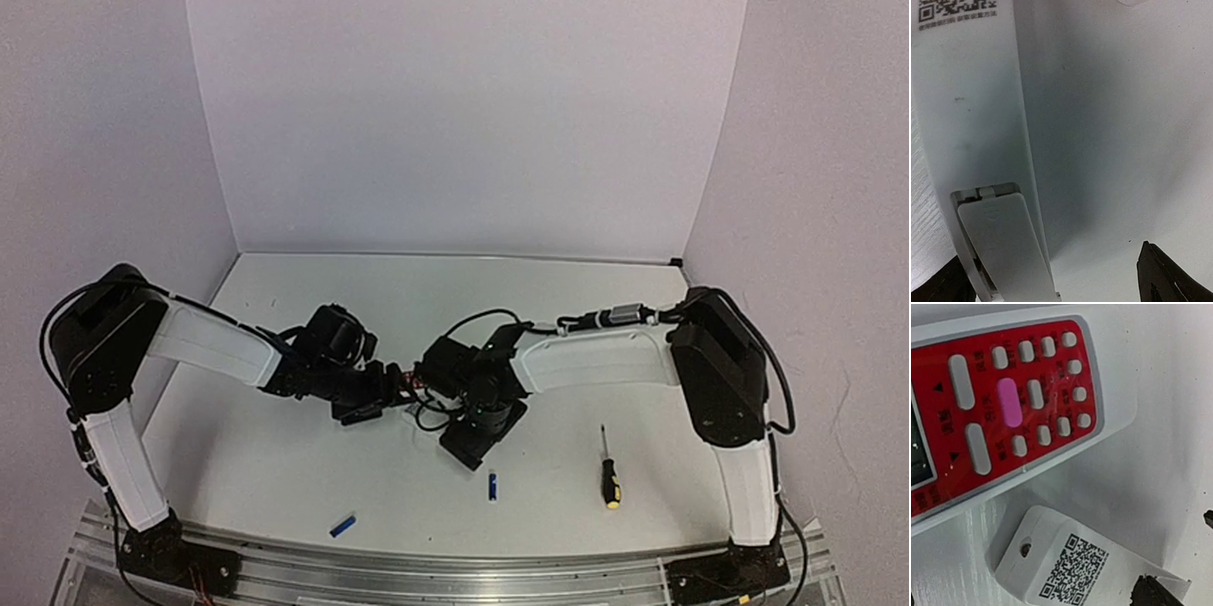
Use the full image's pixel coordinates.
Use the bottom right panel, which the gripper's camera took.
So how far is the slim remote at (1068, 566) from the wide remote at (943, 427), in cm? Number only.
6.7
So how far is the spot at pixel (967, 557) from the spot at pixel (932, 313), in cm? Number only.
8.4
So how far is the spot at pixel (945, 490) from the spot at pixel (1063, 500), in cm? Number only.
6.4
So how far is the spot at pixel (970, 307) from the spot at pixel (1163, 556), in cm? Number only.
19.9
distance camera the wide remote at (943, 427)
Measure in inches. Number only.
3.1
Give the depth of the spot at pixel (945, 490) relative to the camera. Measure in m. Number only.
0.083
